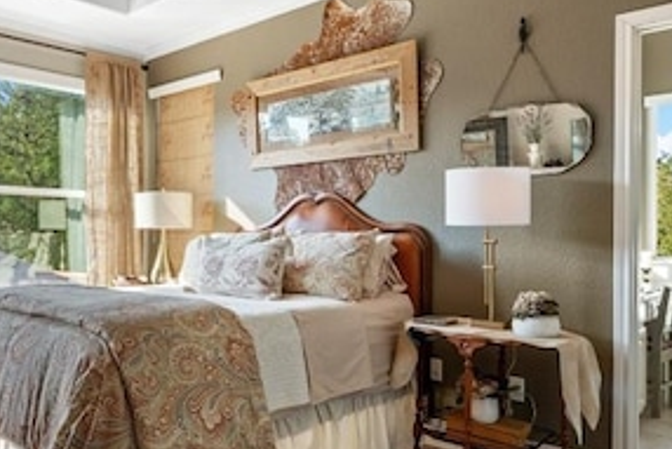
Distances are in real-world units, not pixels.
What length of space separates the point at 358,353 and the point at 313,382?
336mm

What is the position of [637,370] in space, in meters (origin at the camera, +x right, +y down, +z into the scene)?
(1.31, 0.65, 3.17)

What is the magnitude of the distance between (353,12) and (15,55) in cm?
248

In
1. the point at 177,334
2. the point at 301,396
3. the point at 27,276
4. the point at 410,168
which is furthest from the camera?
the point at 27,276

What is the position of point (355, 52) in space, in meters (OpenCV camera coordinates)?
(0.09, -1.04, 3.99)

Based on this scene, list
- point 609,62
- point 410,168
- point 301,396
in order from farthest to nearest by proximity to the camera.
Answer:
point 410,168 > point 609,62 > point 301,396

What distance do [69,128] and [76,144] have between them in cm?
14

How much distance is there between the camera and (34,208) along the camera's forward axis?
461 centimetres

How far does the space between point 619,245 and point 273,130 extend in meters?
2.23

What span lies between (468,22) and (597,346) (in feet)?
5.69

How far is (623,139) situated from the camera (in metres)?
3.10

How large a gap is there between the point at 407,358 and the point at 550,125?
130cm

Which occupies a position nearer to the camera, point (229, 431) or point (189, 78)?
point (229, 431)

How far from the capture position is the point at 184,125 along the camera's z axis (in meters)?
5.06

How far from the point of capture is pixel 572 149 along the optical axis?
323 centimetres

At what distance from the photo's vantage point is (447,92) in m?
3.65

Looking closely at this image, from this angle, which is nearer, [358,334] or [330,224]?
[358,334]

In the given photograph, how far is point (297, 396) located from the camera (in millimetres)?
2604

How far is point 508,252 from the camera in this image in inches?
135

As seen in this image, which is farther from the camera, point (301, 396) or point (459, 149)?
point (459, 149)

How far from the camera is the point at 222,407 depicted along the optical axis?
86.2 inches

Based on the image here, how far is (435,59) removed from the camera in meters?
3.68

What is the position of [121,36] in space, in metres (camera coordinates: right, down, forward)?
(-1.68, -1.46, 4.76)
